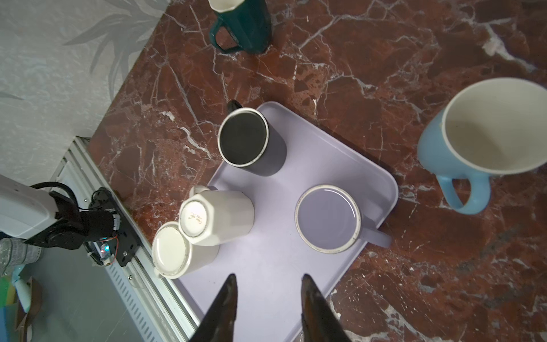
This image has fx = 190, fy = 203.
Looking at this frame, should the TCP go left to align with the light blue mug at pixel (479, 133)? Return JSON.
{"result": false}

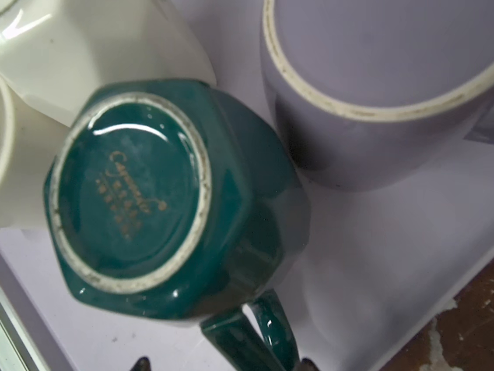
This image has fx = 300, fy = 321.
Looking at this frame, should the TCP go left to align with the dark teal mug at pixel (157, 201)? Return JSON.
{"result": true}

